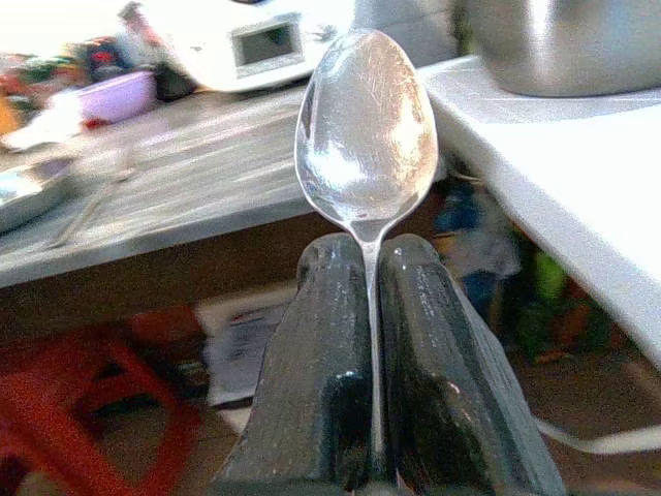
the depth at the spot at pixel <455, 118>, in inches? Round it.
About 16 inches.
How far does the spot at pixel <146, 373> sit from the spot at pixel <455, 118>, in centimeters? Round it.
About 85 centimeters.
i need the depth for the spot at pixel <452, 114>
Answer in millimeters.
About 427 millimeters.
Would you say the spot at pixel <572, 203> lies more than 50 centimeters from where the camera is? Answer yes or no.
No.
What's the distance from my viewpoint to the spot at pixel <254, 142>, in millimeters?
About 478 millimeters.
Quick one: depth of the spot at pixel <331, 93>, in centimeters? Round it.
About 12 centimeters.
